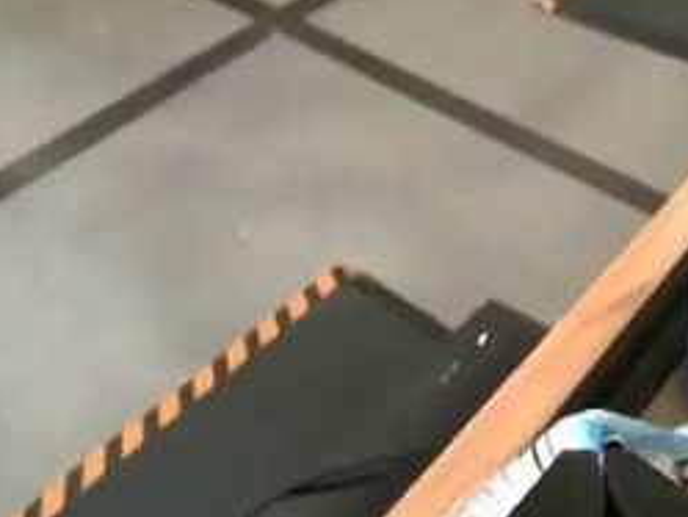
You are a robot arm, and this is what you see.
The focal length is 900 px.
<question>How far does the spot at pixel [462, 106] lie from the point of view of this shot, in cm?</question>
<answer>It's roughly 184.3 cm from the lens.</answer>
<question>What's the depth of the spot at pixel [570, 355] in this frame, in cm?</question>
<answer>Its depth is about 29.0 cm.</answer>
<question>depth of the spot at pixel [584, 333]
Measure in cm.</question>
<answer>I'd say 29.4 cm.</answer>
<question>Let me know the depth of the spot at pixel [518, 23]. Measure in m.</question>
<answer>Its depth is about 2.057 m.</answer>
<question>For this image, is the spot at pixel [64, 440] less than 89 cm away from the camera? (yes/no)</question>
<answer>No.</answer>
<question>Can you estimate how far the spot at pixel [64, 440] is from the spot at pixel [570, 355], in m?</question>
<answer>Approximately 1.170 m.</answer>
